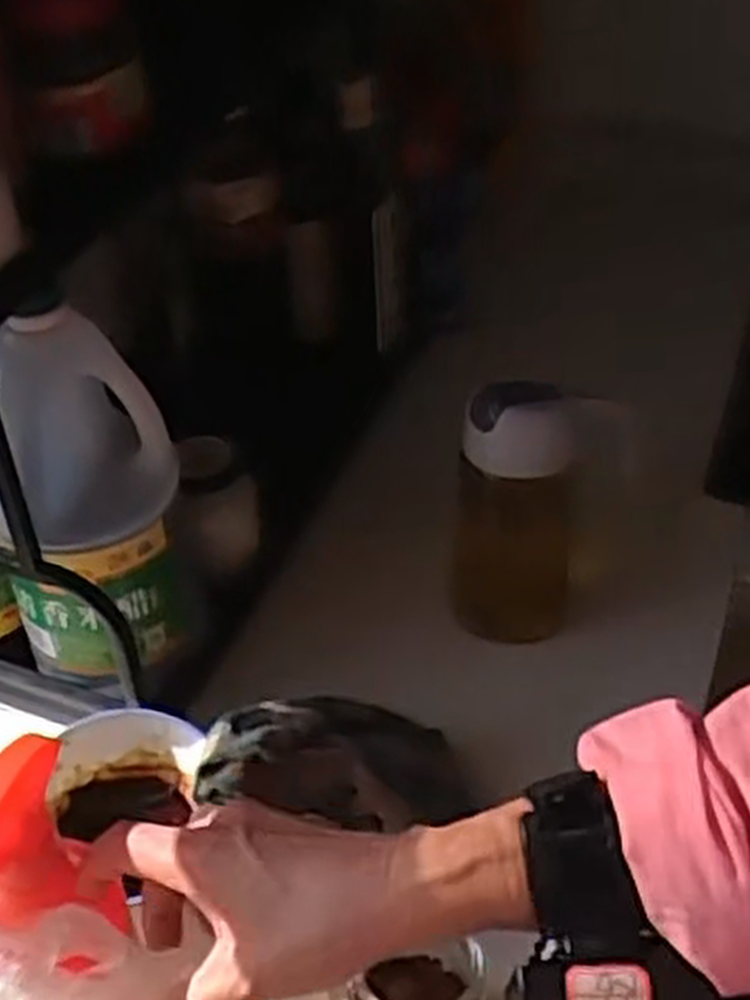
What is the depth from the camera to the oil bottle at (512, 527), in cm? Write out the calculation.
Opposite edges: (519, 379), (509, 644)
Physical span across the view ≈ 17.5 cm
Span in the image = √((519 − 509)² + (644 − 379)²) = 265 px
Focal length ≈ 1130 px
Distance = focal length × physical span ÷ span in the image = 1130 × 17.5 ÷ 265 = 74.6 cm
